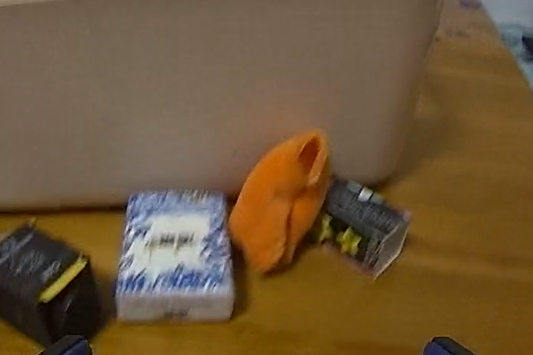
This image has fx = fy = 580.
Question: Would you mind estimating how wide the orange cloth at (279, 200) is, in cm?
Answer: 4 cm

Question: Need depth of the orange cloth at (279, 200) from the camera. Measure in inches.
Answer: 10 in

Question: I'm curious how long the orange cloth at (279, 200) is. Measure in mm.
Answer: 64 mm

